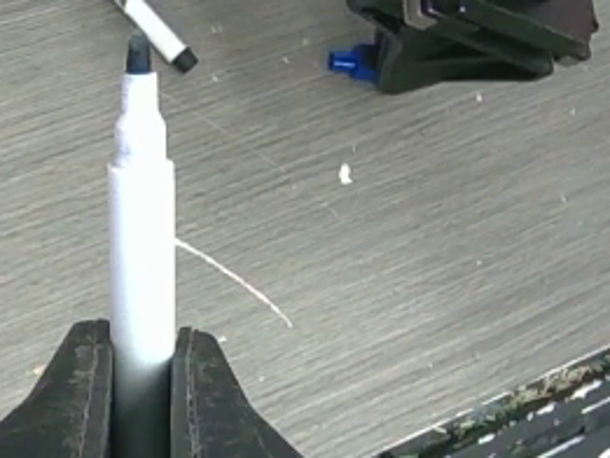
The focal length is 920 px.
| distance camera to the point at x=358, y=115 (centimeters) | 42.0 |
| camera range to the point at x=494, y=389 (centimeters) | 41.8 |
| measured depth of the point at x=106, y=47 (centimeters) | 38.2 |
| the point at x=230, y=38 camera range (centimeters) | 40.4 |
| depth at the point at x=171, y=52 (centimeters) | 38.4 |
